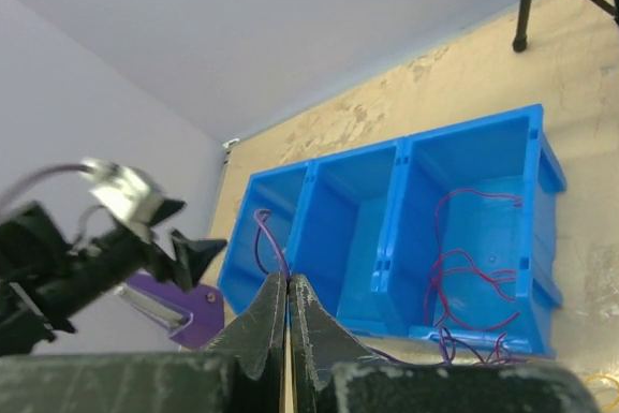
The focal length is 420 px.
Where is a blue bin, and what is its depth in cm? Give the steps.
Pixel: (500, 153)
Opposite edges: (462, 338), (489, 117)
Apparent size = √((489 - 462)² + (338 - 117)²) = 223 px
Physical size ≈ 23.7 cm
Distance = focal length × physical size / apparent size = 420 × 23.7 / 223 = 44.6 cm
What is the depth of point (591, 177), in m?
0.464
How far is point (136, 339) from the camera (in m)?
0.861
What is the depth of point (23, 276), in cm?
39.5
